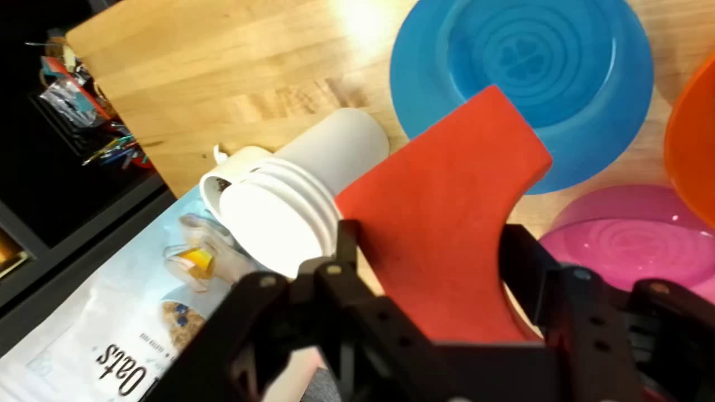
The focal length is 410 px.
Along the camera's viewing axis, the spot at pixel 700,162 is 15.9 centimetres out.
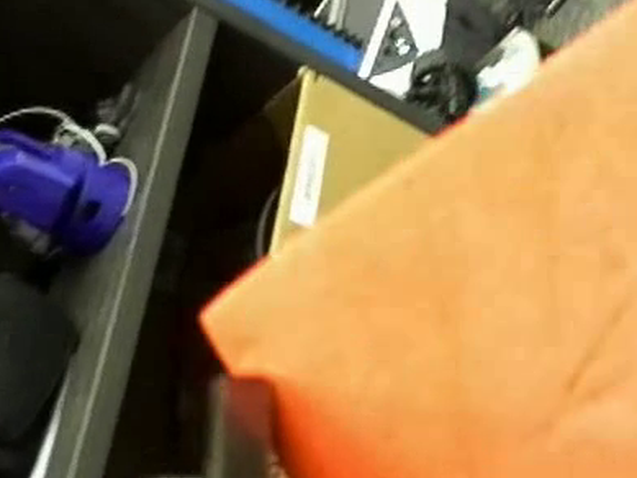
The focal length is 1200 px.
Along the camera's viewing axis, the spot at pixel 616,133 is 15.6 centimetres out.
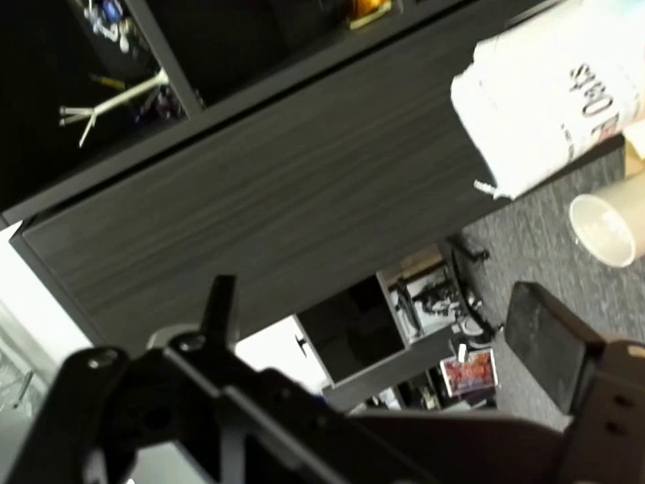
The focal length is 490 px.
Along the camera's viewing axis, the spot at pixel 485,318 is 389.3 centimetres out.
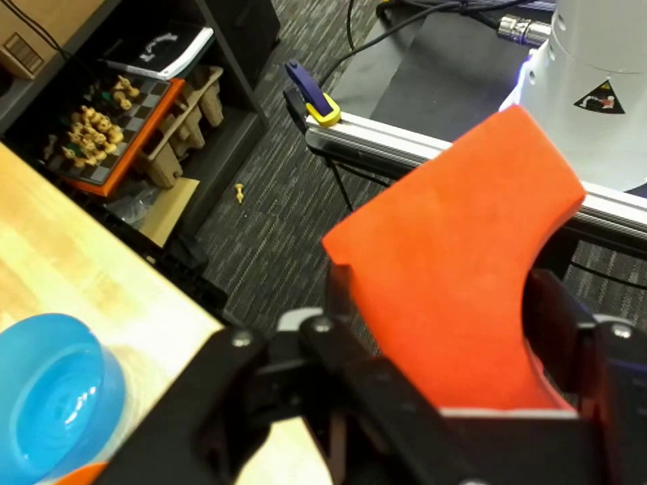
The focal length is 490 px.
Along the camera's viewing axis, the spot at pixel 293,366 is 11.3 centimetres out.
